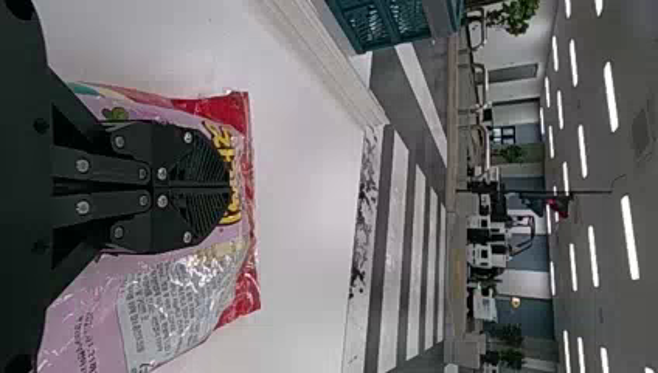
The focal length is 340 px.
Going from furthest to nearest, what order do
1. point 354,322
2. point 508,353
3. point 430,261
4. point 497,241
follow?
point 508,353 > point 497,241 > point 430,261 > point 354,322

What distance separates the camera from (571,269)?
29.976ft

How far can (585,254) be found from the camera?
771.0 cm

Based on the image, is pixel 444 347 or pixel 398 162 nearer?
pixel 398 162

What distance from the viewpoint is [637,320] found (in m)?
4.91

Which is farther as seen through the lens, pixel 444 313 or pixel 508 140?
pixel 508 140

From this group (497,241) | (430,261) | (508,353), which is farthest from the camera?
(508,353)

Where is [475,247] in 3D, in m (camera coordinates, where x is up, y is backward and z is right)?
(-1.587, -8.488, 3.569)

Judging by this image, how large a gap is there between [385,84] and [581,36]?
7250 millimetres

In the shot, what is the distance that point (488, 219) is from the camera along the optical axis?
8616mm

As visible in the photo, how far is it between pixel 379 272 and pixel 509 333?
12973mm

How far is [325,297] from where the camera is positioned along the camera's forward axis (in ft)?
1.50

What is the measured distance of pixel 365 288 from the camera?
8.516 feet

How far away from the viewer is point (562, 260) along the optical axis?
1042.7 cm

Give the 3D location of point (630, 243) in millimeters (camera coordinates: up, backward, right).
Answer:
(-867, -4978, 4417)

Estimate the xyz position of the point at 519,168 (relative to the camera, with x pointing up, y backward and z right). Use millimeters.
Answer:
(660, -13504, 7439)

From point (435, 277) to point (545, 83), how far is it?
38.194 feet

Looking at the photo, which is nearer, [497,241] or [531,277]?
[497,241]

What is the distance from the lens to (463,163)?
7702mm

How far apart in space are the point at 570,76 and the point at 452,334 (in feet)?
24.39

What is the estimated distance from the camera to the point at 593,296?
7123 mm

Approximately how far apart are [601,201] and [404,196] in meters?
5.22

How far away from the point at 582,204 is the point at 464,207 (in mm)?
3511
